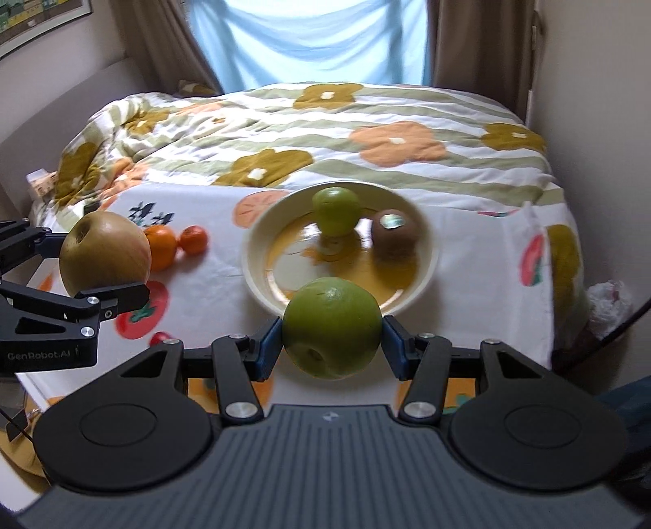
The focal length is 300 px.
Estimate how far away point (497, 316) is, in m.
0.260
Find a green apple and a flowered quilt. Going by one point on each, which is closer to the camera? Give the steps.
Green apple: at (330, 320), depth: about 12.0 cm
Flowered quilt: at (457, 147), depth: about 80.7 cm
Comparison: 12.0 < 80.7
Closer to the camera: green apple
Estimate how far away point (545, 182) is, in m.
0.624
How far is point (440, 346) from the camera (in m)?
0.090
